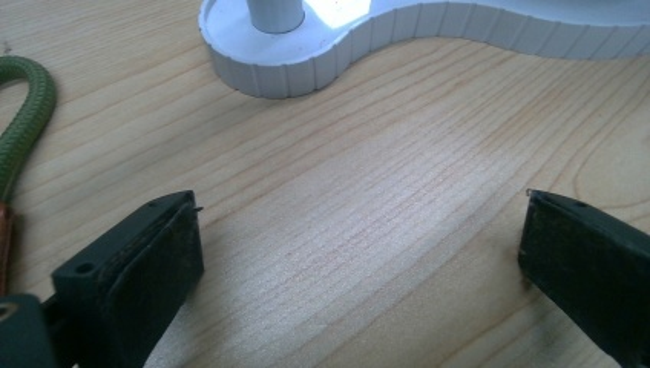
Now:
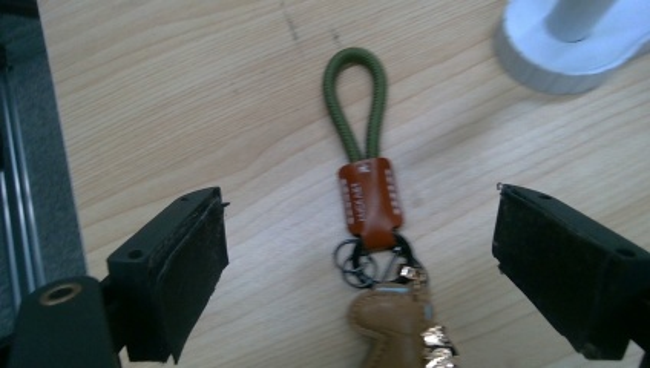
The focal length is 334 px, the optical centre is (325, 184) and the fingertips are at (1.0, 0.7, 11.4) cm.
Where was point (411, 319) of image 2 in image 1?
out of view
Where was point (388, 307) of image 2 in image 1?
out of view
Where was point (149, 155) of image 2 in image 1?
out of view
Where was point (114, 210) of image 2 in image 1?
out of view
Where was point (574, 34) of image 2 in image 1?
[281, 22]
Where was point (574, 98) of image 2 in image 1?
[298, 102]
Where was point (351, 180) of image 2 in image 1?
out of view
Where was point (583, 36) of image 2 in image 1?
[295, 25]
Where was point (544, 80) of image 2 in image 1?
[250, 80]
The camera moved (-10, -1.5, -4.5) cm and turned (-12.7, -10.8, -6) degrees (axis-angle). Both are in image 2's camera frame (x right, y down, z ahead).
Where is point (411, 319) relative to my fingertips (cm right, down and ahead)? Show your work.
Match in image 1: out of view, so can't triangulate
Depth by eye ≈ 13.0 cm
Right of the camera = (x - centre x) × depth / focal length = (411 - 325) × 13.0 / 334 = 3.3 cm
Down from the camera = (y - centre y) × depth / focal length = (319 - 184) × 13.0 / 334 = 5.3 cm
From the fingertips = (right, down, depth) - fingertips = (3.3, 5.3, 13.0) - (1.0, 0.7, 11.4) = (2.3, 4.6, 1.6) cm
Would the fingertips close on that exact spot? no
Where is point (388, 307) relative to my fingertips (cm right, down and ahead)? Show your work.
Match in image 1: out of view, so can't triangulate
Depth by eye ≈ 13.1 cm
Right of the camera = (x - centre x) × depth / focal length = (388 - 325) × 13.1 / 334 = 2.5 cm
Down from the camera = (y - centre y) × depth / focal length = (307 - 184) × 13.1 / 334 = 4.8 cm
From the fingertips = (right, down, depth) - fingertips = (2.5, 4.8, 13.1) - (1.0, 0.7, 11.4) = (1.5, 4.1, 1.7) cm
Would the fingertips close on that exact spot? no
